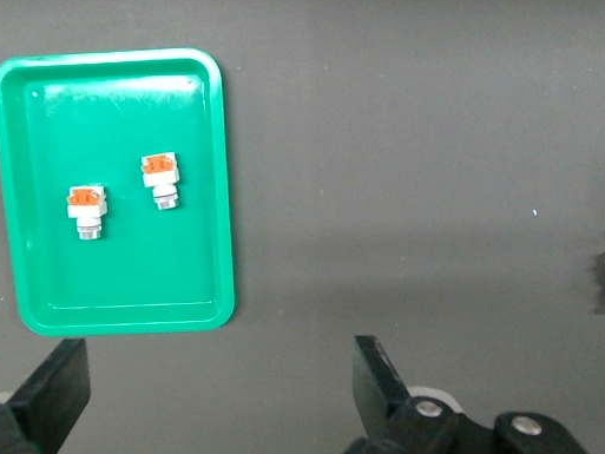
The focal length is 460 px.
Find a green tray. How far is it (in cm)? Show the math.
Location: (78, 118)
Opposite edges: (104, 53), (120, 332)
Size in pixels = sqrt((120 - 104)**2 + (332 - 53)**2) = 279 px
True size ~ 33.2 cm
Distance from the camera = focal length * true size / size in pixels = 460 * 33.2 / 279 = 54.7 cm
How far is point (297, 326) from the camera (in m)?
0.582
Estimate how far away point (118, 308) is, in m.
0.578
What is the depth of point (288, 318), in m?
0.581
